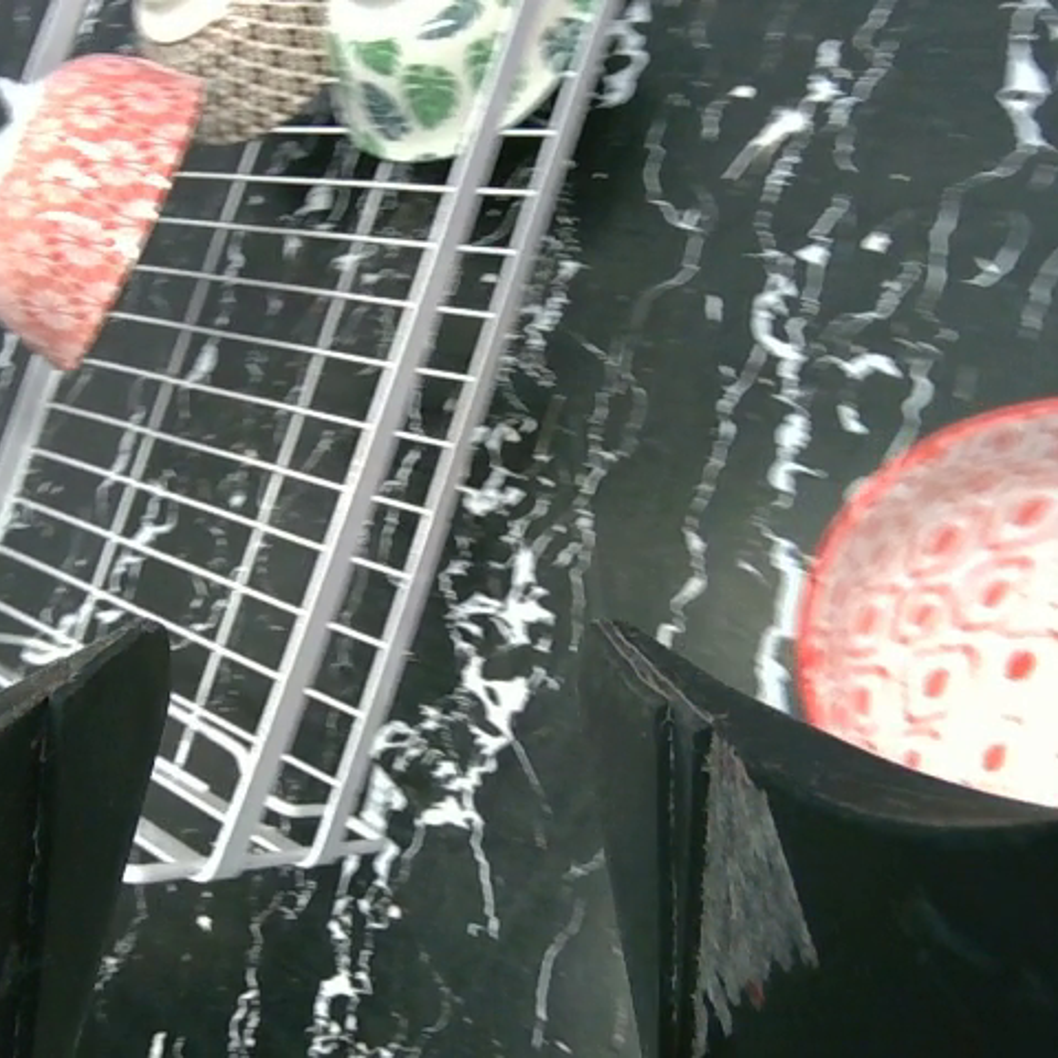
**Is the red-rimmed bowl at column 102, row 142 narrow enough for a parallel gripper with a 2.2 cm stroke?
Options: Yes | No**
No

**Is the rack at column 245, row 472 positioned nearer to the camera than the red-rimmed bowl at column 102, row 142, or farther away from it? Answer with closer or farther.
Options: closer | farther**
farther

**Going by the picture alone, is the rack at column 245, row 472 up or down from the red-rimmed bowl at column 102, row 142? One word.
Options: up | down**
down

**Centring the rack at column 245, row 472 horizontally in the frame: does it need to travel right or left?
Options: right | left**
right

